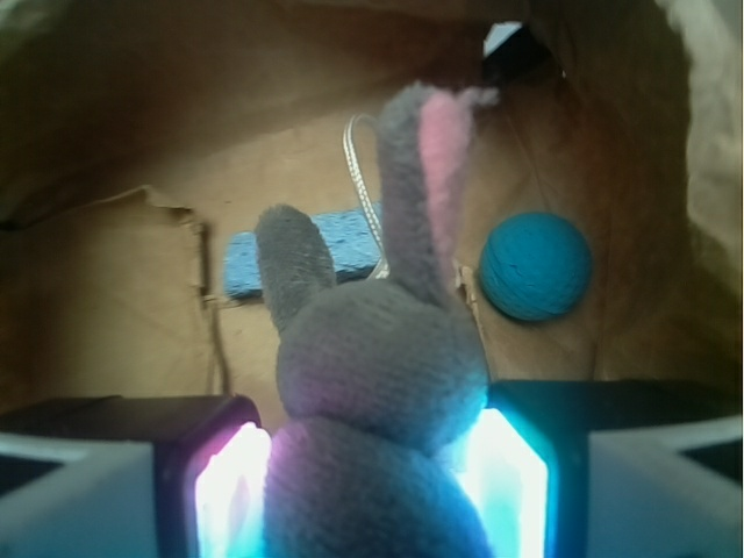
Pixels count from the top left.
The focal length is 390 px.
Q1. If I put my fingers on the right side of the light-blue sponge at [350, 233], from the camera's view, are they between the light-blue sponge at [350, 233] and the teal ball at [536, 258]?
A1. yes

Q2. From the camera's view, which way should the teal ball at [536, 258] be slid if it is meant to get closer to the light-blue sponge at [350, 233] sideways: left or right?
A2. left

